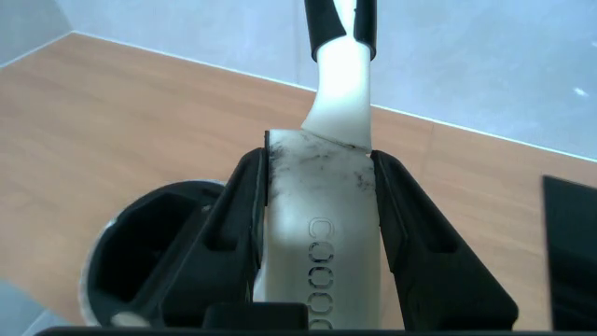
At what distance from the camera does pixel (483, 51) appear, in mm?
513 millimeters
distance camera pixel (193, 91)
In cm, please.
76.2 centimeters
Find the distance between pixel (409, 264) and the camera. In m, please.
0.085 meters
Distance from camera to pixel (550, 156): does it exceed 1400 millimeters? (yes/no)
no
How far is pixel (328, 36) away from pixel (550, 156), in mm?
650 millimeters
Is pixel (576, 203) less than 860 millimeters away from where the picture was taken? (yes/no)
yes
